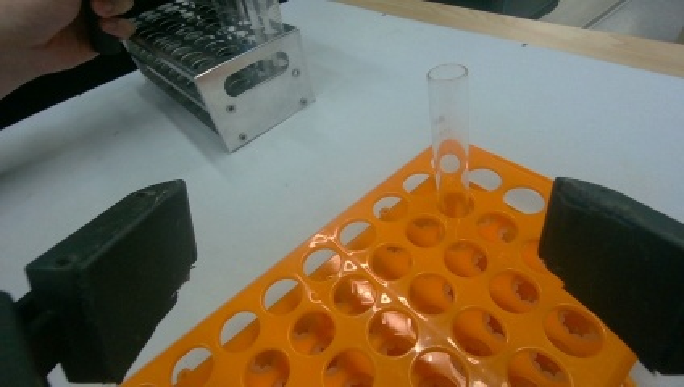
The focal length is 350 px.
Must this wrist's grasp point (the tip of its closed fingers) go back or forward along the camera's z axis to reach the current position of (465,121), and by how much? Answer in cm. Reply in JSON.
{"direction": "forward", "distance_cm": 2.7}

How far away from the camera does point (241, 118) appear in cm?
30.7

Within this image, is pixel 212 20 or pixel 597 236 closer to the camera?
pixel 597 236

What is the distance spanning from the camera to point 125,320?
0.212 feet

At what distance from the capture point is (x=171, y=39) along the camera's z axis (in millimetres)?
334

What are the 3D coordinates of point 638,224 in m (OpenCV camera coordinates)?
(0.054, 0.006, 0.064)

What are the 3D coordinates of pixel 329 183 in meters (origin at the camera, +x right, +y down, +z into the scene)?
(-0.009, -0.008, 0.269)

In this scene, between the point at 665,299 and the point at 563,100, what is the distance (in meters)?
0.27

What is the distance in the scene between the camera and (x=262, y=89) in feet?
1.01

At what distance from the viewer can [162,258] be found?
7.5cm

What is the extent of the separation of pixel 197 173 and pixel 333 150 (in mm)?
121

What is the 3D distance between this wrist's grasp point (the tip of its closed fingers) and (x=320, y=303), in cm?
5.6

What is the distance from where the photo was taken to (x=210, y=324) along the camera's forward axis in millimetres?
150

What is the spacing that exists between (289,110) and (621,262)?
0.30m

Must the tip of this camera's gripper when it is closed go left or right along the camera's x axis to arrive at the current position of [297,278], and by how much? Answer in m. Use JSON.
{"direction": "left", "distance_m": 0.029}

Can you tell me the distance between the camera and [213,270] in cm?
23.1

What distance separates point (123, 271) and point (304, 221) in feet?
0.60

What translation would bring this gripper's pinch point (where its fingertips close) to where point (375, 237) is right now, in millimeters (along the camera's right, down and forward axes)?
(7, 15, 55)

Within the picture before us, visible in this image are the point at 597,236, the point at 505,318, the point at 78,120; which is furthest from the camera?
the point at 78,120

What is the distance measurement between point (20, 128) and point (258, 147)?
0.34 metres

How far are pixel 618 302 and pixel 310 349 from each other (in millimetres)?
106

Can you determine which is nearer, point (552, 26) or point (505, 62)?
point (505, 62)

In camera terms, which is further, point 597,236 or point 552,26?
point 552,26

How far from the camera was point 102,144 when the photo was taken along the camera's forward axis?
36.7cm

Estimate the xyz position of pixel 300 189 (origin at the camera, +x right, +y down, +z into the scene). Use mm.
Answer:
(-31, -3, 270)

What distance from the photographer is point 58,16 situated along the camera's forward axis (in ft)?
0.96

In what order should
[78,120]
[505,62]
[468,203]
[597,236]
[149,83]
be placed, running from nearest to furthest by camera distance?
[597,236] → [468,203] → [505,62] → [78,120] → [149,83]
